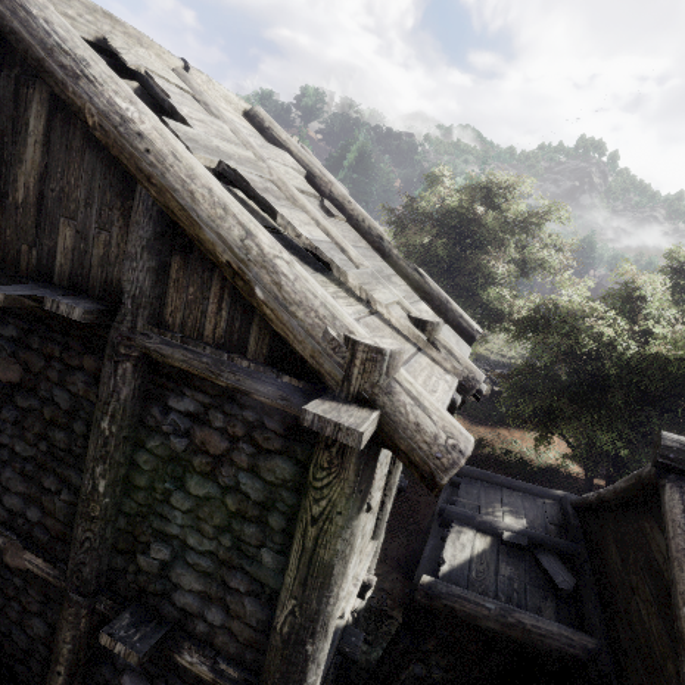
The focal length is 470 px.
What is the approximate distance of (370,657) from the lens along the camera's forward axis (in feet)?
32.3

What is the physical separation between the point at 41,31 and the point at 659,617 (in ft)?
28.0

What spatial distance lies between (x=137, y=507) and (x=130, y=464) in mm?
439

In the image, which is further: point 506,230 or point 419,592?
point 506,230

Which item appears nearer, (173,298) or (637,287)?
(173,298)

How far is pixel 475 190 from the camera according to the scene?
18.5 m

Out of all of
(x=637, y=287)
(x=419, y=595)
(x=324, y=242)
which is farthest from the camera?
(x=637, y=287)

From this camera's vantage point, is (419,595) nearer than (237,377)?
No

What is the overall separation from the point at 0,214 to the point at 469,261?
15016mm

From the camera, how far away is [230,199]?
4.27m

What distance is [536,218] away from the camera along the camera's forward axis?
1750cm

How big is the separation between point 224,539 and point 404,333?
2.81 metres

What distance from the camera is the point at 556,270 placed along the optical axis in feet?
58.7

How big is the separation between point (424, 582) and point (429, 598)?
202 millimetres

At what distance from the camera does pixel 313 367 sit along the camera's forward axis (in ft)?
13.0

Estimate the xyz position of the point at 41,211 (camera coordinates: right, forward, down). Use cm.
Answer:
(-316, 490, -138)

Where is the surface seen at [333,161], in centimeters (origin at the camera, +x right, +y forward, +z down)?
(-94, 4994, -1938)

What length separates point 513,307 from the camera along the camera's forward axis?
1607cm

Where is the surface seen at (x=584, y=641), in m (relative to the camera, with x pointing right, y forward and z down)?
(3.07, 6.09, 3.79)

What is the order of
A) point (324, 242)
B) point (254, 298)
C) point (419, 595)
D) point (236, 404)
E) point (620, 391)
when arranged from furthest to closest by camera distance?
point (620, 391), point (419, 595), point (324, 242), point (236, 404), point (254, 298)

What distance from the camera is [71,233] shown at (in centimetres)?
481

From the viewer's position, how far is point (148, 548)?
481 cm

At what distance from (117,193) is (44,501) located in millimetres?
3466
